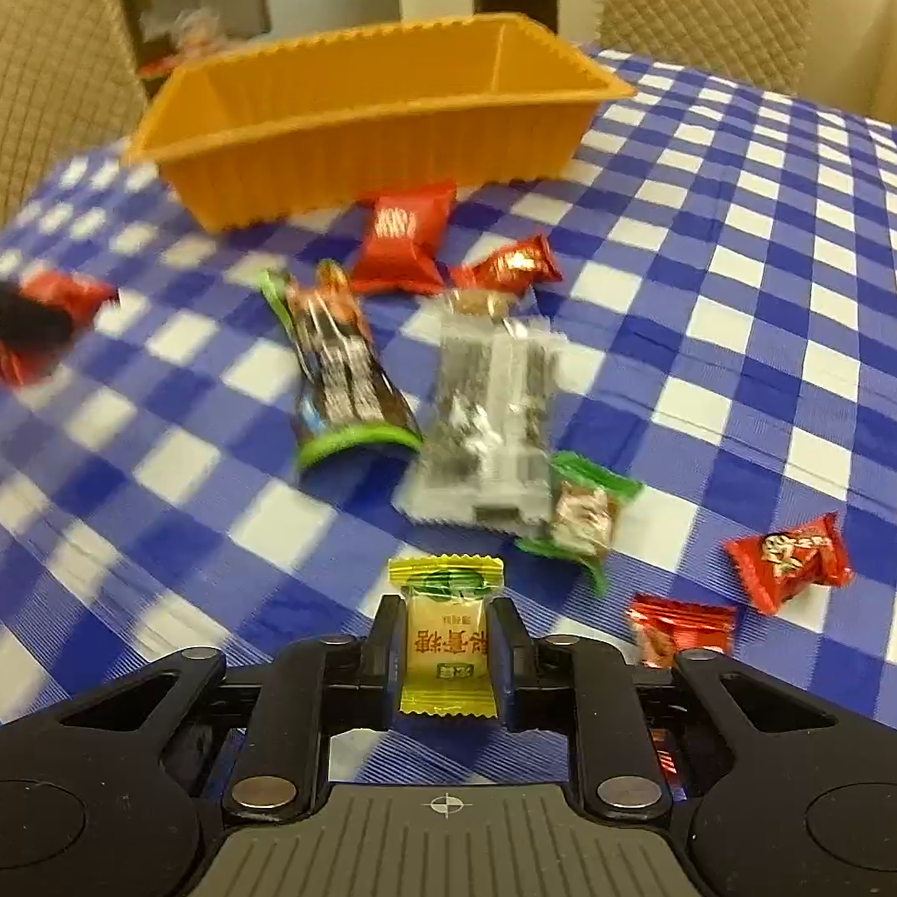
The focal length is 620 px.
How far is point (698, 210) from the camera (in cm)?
31.1
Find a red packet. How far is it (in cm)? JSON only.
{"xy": [56, 295], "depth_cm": 19.6}
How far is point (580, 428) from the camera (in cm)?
22.0
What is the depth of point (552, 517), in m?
0.182
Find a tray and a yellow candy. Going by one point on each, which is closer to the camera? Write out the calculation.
Tray: at (364, 153), depth ≈ 29.4 cm
Yellow candy: at (445, 636), depth ≈ 13.7 cm
Comparison: 13.7 < 29.4
Closer to the camera: yellow candy
